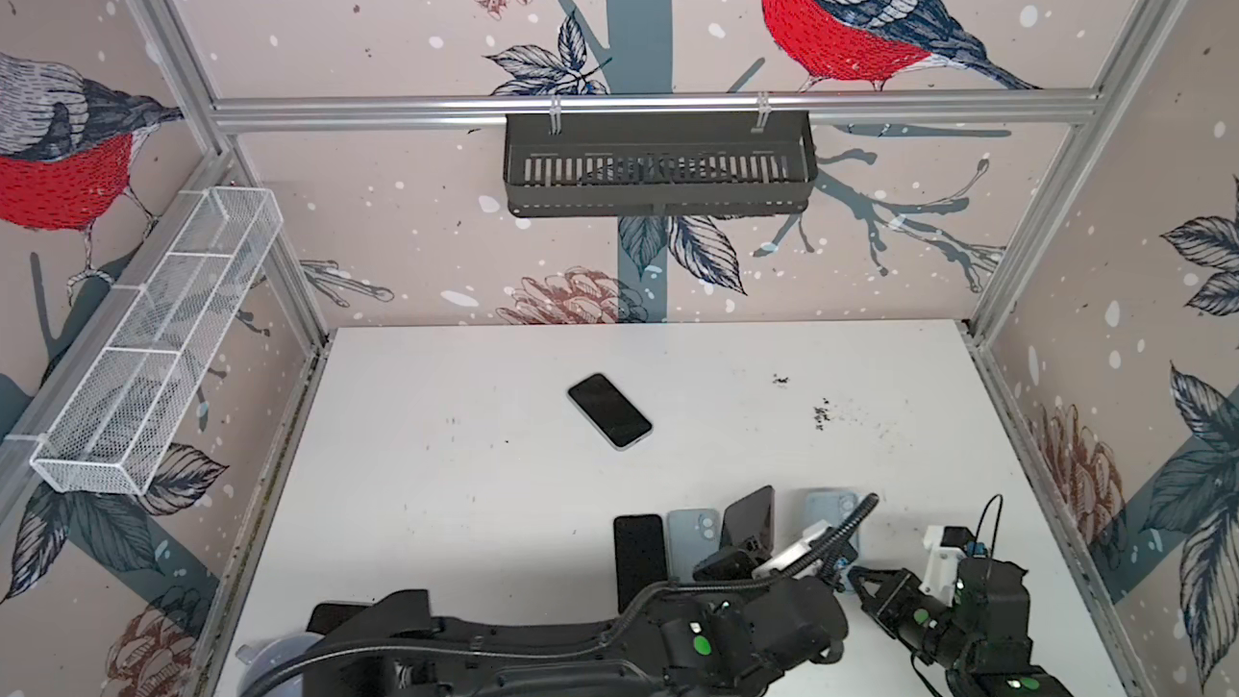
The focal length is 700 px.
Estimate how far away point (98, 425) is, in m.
0.714
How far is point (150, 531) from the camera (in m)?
0.857
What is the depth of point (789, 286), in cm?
124.3
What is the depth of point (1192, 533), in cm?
81.4
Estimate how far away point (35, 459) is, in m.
0.638
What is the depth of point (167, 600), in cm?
88.3
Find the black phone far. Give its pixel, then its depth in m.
(619, 419), 1.147 m
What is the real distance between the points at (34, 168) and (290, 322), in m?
0.539
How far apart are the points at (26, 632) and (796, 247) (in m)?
1.118
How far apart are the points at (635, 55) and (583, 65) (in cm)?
7.2
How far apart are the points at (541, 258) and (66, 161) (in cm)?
64.5
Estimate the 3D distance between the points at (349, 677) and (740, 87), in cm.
87.4
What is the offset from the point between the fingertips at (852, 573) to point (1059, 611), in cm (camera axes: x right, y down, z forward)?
29.2, 6.4, 5.0
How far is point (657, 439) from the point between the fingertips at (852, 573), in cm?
34.9
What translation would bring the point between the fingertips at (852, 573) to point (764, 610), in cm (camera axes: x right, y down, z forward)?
-17.7, -5.1, -31.0
